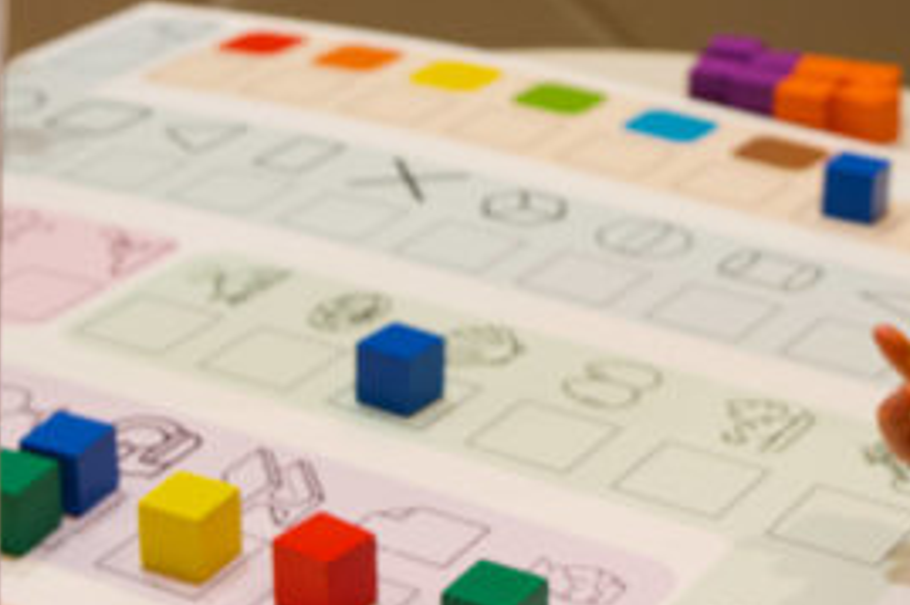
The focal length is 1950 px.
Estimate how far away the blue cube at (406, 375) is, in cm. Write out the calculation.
Edge pixels: (401, 322), (401, 417)
Physical span ≈ 4.9 cm
Span in the image = 417 - 322 = 95 px
Depth = focal length × physical span / span in the image = 1950 × 4.9 / 95 = 100.6 cm
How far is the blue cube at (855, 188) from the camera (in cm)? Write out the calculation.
Edge pixels: (856, 152), (856, 224)
Physical span ≈ 4.6 cm
Span in the image = 224 - 152 = 72 px
Depth = focal length × physical span / span in the image = 1950 × 4.6 / 72 = 124.6 cm
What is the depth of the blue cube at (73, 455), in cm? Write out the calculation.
Edge pixels: (50, 413), (109, 497)
Physical span ≈ 4.8 cm
Span in the image = √((109 - 50)² + (497 - 413)²) = 103 px
Depth = focal length × physical span / span in the image = 1950 × 4.8 / 103 = 90.9 cm
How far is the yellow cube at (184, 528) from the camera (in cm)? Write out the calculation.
Edge pixels: (189, 471), (189, 584)
Physical span ≈ 5.0 cm
Span in the image = 584 - 471 = 113 px
Depth = focal length × physical span / span in the image = 1950 × 5.0 / 113 = 86.3 cm
